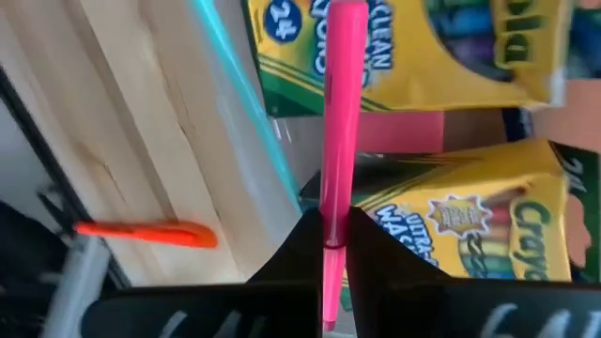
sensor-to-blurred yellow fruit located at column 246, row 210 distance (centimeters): Blurred yellow fruit not found
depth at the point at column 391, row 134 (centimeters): 13.6
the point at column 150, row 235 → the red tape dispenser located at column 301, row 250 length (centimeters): No red tape dispenser in view
